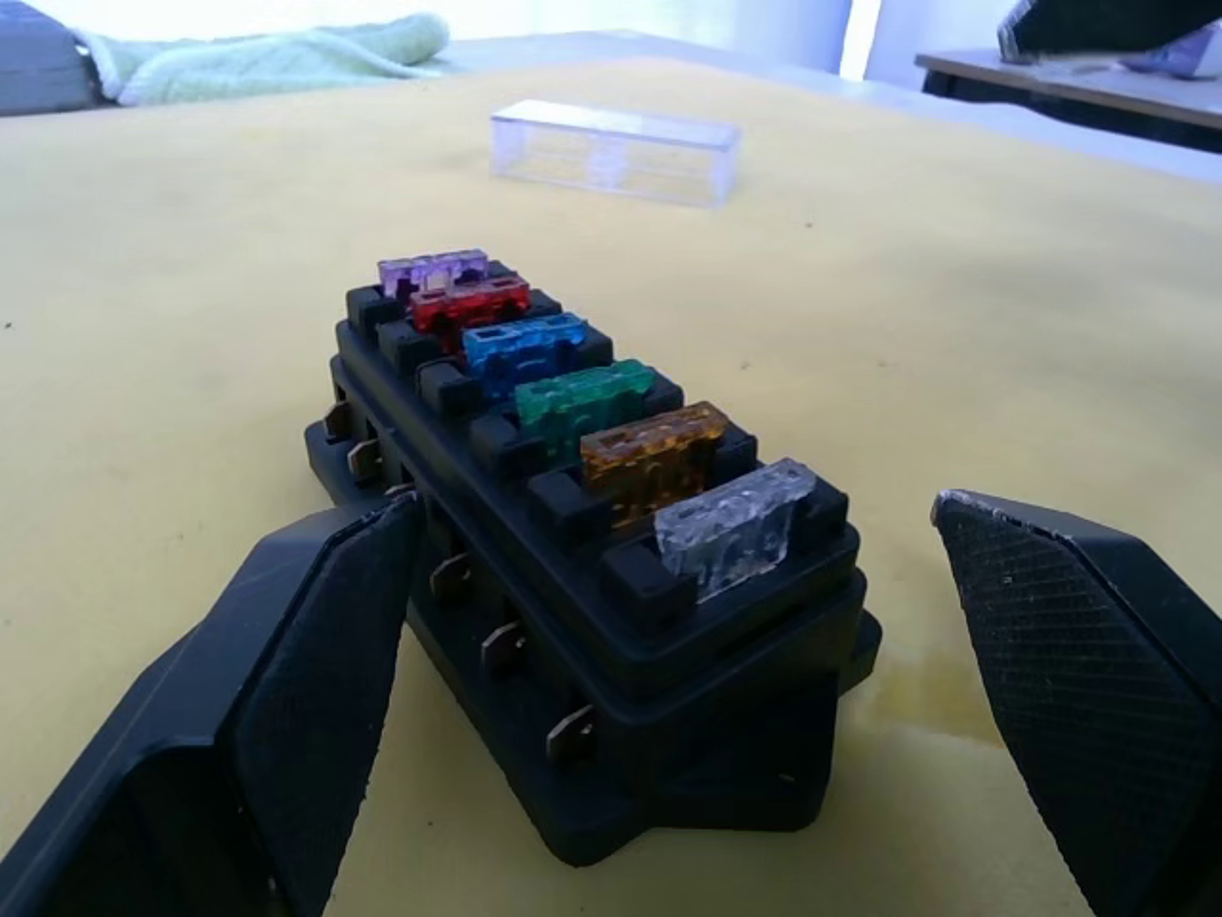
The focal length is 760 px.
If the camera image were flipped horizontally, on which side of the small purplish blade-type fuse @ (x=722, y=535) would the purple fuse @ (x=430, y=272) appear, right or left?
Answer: right
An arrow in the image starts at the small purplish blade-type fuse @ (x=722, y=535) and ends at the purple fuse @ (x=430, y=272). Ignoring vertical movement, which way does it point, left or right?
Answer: left
